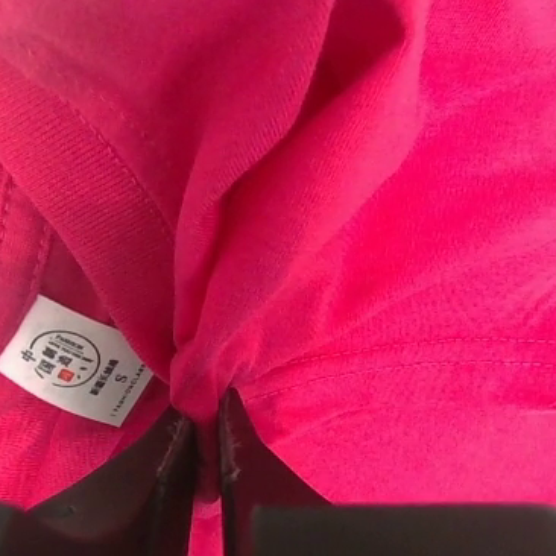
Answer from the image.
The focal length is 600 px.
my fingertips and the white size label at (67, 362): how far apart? about 0.035 metres
